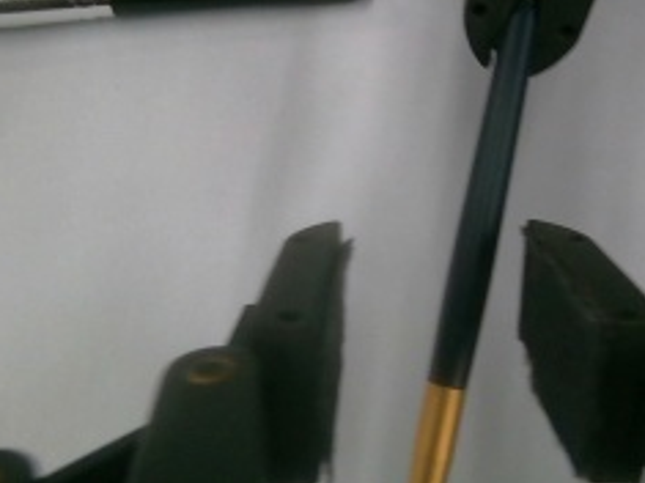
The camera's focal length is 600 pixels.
[INFO] the spot at 4,26 distance to camera: 16.7 cm
[INFO] dist the spot at 229,163 to the spot at 39,102: 5.2 cm
[INFO] the spot at 229,163 depth value: 16.9 cm
[INFO] the spot at 456,462 depth value: 16.0 cm
[INFO] the spot at 536,448 distance from lens: 16.3 cm
